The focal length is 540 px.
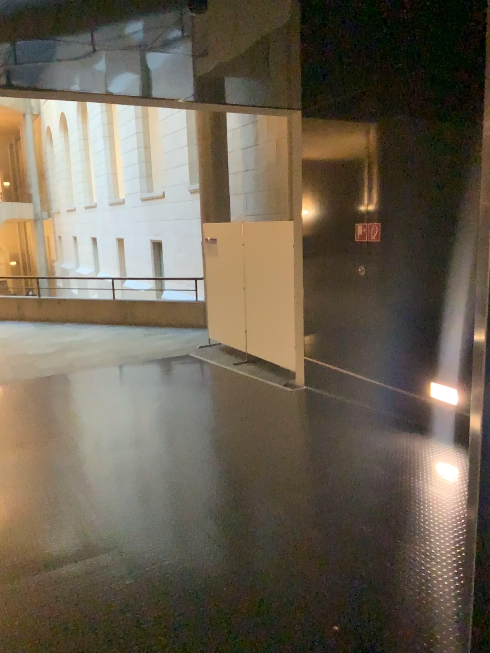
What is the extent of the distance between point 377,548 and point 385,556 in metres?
0.07

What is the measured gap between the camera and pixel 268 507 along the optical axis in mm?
3123

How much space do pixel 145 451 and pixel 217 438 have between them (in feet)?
1.84

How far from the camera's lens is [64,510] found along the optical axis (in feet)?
10.7

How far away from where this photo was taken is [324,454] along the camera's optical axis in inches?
153

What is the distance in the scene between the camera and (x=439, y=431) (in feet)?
13.7

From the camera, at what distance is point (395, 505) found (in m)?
3.03

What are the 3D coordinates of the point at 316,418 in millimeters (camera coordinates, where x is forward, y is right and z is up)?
(4656, 621, -848)

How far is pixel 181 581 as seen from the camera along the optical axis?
2.48 meters

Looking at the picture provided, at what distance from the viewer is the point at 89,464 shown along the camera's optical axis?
12.8 ft

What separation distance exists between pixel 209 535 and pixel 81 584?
0.68 m

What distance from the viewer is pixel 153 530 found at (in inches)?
117

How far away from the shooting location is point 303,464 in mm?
3715

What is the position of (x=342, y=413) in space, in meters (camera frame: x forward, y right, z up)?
(4.77, 0.86, -0.82)

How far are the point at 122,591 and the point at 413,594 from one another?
4.17 feet

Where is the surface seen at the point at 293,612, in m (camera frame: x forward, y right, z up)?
(2.22, 0.20, -1.20)
